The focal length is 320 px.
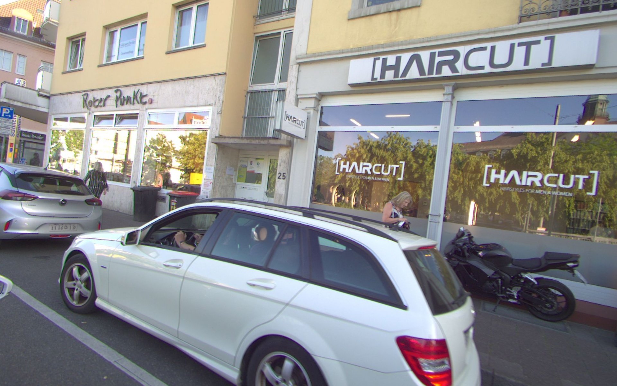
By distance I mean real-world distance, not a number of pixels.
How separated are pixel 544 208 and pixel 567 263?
234 inches

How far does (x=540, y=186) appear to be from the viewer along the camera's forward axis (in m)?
5.23

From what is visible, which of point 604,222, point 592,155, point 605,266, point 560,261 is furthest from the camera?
point 592,155

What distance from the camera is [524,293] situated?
4.64m

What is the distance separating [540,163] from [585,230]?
6.89 ft

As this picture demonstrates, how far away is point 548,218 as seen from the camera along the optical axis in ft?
30.0

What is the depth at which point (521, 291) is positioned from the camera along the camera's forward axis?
467 cm

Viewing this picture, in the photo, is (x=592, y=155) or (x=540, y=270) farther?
(x=592, y=155)

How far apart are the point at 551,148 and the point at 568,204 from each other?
1611 mm

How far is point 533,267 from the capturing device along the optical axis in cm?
453

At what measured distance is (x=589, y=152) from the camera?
8754mm

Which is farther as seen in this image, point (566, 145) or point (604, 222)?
point (566, 145)

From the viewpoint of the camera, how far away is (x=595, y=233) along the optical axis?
802cm

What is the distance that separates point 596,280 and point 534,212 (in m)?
5.07

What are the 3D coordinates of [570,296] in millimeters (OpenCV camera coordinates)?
(3654, 1280, 4450)

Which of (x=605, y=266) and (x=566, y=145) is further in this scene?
(x=566, y=145)

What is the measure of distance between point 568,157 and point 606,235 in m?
2.29

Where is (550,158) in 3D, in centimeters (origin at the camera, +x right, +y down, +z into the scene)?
(697, -119, 918)

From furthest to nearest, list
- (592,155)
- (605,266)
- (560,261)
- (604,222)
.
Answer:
(592,155), (604,222), (605,266), (560,261)

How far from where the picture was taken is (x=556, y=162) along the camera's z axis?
9103 millimetres

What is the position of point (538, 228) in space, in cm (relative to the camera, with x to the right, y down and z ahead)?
(665, 75, 922)

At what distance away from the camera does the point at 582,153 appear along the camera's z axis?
28.9 feet

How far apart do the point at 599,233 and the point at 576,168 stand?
6.18ft
